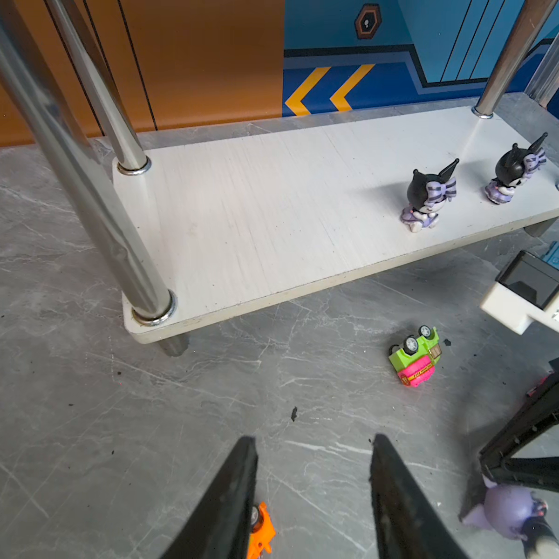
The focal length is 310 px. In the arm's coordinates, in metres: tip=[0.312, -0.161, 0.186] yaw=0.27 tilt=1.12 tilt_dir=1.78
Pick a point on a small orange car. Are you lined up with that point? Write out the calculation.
Small orange car: pixel (262, 530)
Where the gripper would land if lowered straight down: (281, 499)
Gap right in the image ≈ -0.013 m
Gap up in the image ≈ -0.017 m
Image right, in the arm's axes = (cos(yaw), sin(yaw)) = (cos(0.27), sin(0.27)) = (0.964, 0.267)
Image up, in the arm's axes = (-sin(yaw), cos(yaw)) = (-0.267, 0.964)
Move = gap right × image right + gap up × image up = -0.013 × (0.964, 0.267) + (-0.017) × (-0.267, 0.964) = (-0.008, -0.020) m
Goal = tip + move = (0.312, -0.161) + (-0.008, -0.020) = (0.304, -0.181) m
Length of the move = √((-0.008)² + (-0.020)²) = 0.022 m
Lined up (within 0.02 m)? 0.022 ≥ 0.02, so no
